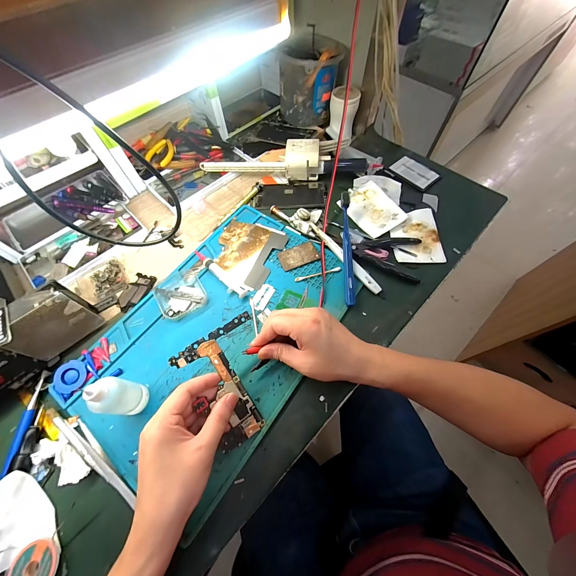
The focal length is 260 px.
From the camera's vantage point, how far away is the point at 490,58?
87.0 centimetres

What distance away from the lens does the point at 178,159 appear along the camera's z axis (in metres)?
0.491

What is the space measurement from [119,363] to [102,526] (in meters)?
0.164

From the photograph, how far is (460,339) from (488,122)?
5.603 feet

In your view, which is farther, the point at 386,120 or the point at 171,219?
the point at 386,120

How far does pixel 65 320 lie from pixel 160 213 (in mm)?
228

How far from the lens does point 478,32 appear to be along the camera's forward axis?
30.50 inches

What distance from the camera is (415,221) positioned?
427 millimetres

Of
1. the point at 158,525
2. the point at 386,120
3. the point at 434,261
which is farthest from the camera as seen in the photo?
the point at 386,120

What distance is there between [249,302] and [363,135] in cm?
43.9

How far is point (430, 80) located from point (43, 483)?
140.7cm

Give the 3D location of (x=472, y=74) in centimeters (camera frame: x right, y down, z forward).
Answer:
(60.1, -69.6, 83.5)

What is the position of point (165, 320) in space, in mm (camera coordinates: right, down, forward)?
(-171, 45, 359)

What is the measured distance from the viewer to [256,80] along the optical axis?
23.98 inches

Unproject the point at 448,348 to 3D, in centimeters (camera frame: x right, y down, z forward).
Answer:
(72.1, 27.5, 115.5)

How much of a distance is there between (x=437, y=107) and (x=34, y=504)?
1409 millimetres

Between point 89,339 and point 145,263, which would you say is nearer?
point 89,339

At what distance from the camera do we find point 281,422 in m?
0.298

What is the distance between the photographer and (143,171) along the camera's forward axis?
0.491 meters

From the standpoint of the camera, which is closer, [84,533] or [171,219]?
[84,533]

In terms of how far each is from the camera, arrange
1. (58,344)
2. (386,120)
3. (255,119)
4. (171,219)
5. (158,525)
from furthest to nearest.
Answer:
(255,119) → (386,120) → (171,219) → (58,344) → (158,525)

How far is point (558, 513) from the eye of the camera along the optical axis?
0.757ft

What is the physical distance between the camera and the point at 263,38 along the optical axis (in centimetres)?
27.7
